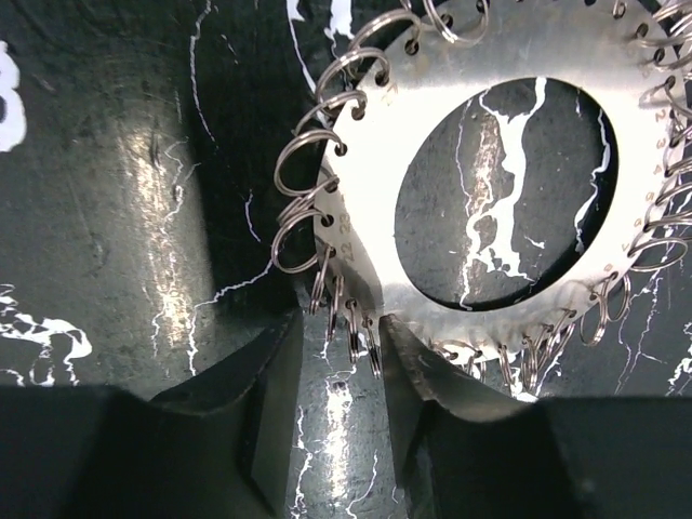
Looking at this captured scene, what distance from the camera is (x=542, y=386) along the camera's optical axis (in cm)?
20.3

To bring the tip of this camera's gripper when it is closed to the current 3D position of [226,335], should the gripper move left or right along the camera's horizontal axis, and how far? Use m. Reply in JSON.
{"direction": "left", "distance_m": 0.041}

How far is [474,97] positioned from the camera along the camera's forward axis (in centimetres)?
13.3

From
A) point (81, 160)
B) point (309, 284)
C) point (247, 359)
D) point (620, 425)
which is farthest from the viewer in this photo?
point (309, 284)

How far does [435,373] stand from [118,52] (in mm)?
108

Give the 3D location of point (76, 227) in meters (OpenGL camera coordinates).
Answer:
(-0.078, 0.010, -0.121)

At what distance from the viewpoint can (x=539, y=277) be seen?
0.563 ft

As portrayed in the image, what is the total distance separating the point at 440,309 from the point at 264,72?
10.3cm

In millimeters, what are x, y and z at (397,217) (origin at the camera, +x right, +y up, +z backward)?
(17, 16, -144)

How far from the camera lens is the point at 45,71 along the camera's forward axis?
0.338 feet

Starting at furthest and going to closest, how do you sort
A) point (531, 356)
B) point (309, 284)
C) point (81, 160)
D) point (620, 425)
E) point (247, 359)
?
point (531, 356), point (309, 284), point (81, 160), point (247, 359), point (620, 425)

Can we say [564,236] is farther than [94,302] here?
Yes

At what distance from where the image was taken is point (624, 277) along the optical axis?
0.600ft

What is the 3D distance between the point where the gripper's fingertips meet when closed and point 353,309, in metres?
0.007

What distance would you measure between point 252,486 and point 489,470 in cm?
5.0

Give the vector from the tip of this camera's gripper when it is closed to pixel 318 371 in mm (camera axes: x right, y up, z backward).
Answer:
(-10, -23, -16)

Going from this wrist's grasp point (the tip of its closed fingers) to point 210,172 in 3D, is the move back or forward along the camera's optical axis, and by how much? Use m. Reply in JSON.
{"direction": "back", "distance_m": 0.026}

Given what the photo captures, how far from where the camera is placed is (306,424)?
0.176 m

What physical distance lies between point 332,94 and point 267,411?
0.289 feet

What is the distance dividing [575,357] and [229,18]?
0.652 ft

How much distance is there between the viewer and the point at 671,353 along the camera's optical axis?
21.7cm

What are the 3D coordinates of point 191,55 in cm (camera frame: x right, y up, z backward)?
(-4.1, 5.4, -10.9)

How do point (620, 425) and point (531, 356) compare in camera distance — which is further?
point (531, 356)

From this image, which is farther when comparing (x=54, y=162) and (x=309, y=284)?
(x=309, y=284)

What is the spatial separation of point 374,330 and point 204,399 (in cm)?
9.9

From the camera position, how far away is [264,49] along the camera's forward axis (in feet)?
0.369

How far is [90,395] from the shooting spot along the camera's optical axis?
1.36 inches
